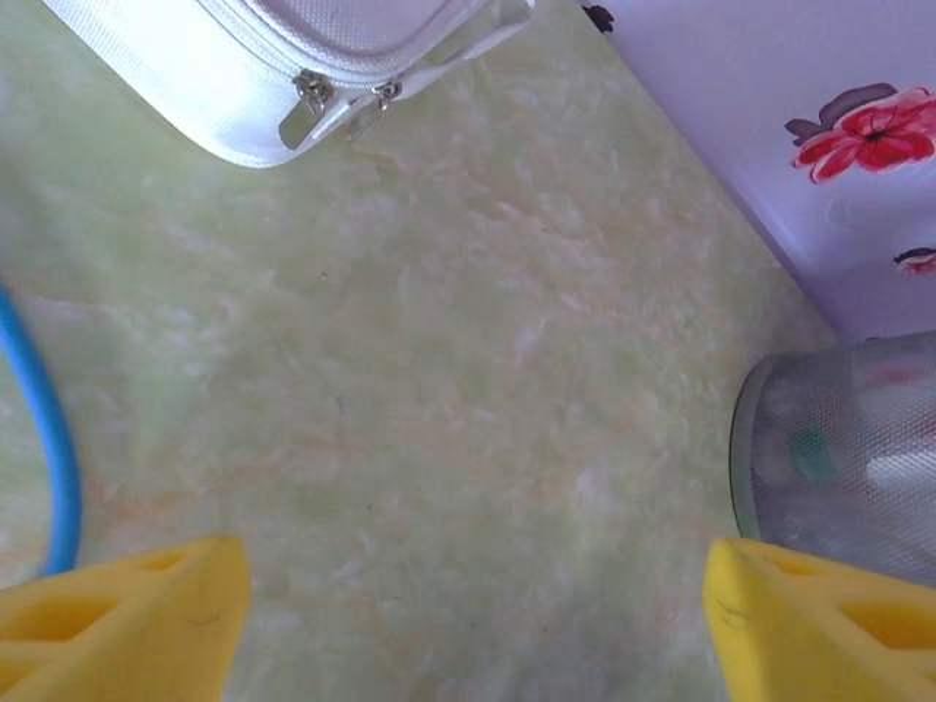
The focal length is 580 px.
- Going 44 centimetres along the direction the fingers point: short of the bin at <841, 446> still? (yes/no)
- no
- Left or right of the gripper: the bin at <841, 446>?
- right
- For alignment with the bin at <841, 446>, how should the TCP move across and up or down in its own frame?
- right by 25.8 centimetres and down by 18.3 centimetres
